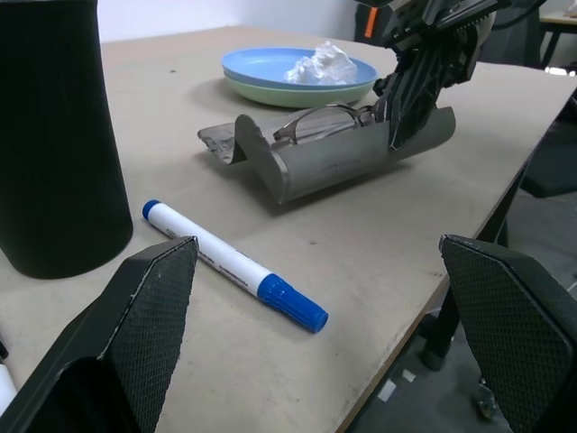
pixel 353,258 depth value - 7.3in
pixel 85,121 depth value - 5.5in
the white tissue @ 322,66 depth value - 15.1in
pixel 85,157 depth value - 5.8in
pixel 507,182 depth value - 10.3in
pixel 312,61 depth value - 15.2in
